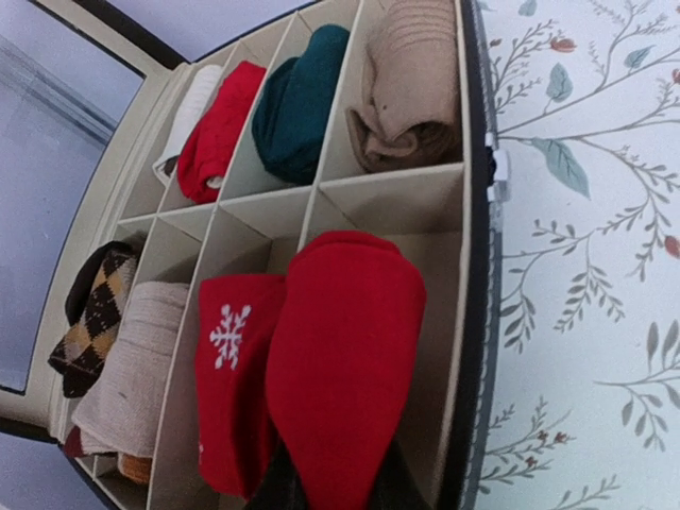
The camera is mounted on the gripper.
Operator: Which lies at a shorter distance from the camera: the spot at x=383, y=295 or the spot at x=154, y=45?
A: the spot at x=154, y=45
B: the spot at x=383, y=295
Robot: B
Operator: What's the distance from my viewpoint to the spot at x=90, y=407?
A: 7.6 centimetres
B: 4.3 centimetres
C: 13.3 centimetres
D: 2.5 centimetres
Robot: C
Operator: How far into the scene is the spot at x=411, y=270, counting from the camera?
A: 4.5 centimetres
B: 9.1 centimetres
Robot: B
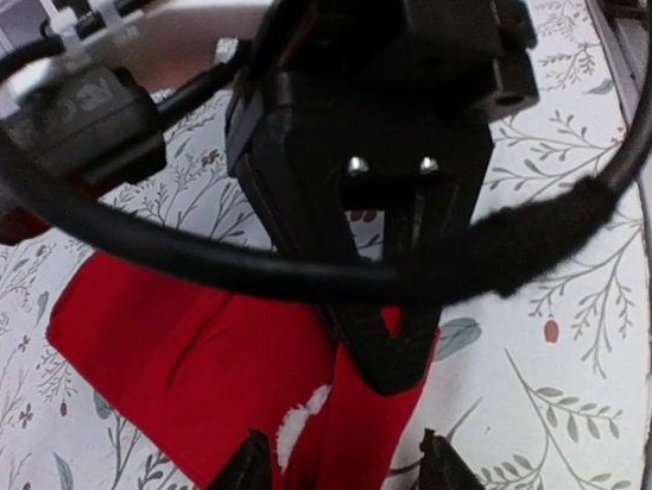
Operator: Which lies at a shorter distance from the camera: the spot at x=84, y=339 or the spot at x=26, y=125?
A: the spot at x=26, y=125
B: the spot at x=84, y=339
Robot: A
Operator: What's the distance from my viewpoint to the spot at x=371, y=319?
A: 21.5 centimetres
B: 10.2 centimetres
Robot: B
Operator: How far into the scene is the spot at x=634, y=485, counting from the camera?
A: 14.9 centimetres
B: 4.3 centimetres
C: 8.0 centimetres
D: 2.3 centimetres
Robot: C
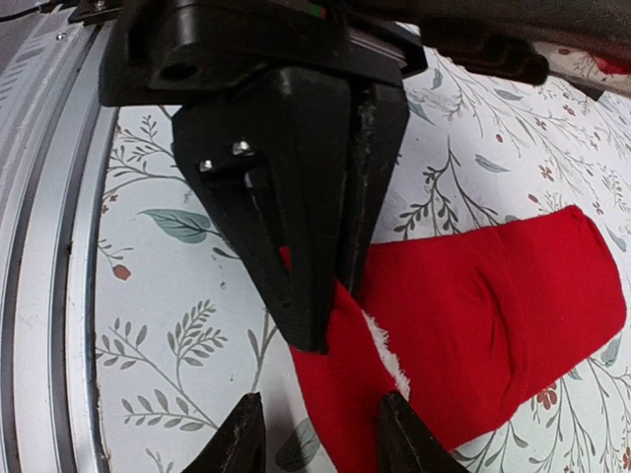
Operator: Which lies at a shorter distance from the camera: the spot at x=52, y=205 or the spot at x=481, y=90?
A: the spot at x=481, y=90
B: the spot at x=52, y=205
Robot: B
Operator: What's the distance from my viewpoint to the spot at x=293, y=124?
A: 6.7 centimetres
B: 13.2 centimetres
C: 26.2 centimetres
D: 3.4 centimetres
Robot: A
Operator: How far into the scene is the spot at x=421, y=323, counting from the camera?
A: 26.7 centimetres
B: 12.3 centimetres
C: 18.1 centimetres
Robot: B
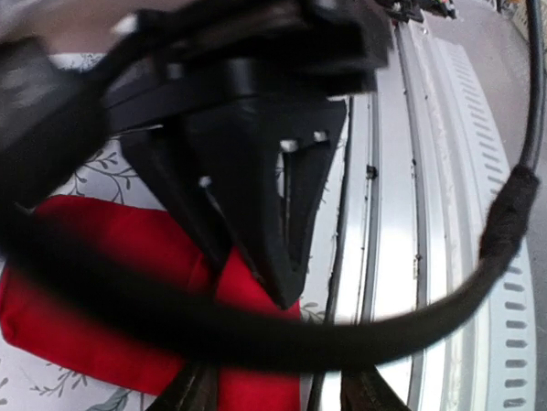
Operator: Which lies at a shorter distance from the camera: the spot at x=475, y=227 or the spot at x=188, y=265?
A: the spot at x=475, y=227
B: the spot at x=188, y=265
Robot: B
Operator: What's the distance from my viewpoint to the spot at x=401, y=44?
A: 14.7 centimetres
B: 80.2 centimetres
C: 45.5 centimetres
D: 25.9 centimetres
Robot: D
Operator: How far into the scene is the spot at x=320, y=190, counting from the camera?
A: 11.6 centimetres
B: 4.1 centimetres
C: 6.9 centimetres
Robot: A
